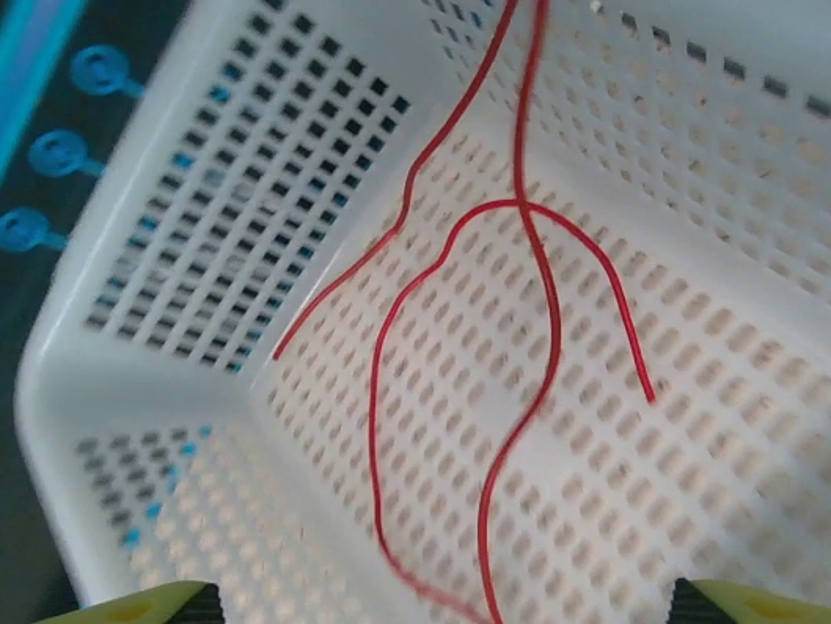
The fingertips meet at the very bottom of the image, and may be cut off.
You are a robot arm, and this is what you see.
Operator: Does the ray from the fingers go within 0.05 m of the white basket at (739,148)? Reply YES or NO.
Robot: NO.
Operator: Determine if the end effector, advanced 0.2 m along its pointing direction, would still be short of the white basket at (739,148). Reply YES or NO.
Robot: NO.
